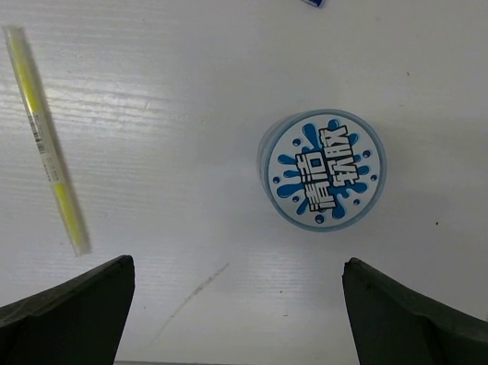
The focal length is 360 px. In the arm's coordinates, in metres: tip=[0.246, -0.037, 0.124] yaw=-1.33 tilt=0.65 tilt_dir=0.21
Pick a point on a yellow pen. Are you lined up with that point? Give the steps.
Yellow pen: at (25, 69)
Going straight down, the gripper lands at: (240, 211)
Offset right in the image ~ -0.138 m
Offset up in the image ~ 0.094 m
Image right, in the arm's axes = (cos(yaw), sin(yaw)) = (cos(-1.33), sin(-1.33)) = (0.238, -0.971)
Image up, in the arm's axes = (-sin(yaw), cos(yaw)) = (0.971, 0.238)
Move = offset right * image right + offset up * image up = -0.138 * (0.238, -0.971) + 0.094 * (0.971, 0.238) = (0.058, 0.156) m
New position = tip + move = (0.246, -0.037) + (0.058, 0.156) = (0.304, 0.119) m
Distance to move = sqrt(0.058**2 + 0.156**2) = 0.166 m
Lined up (within 0.02 m)? 0.166 >= 0.02, so no
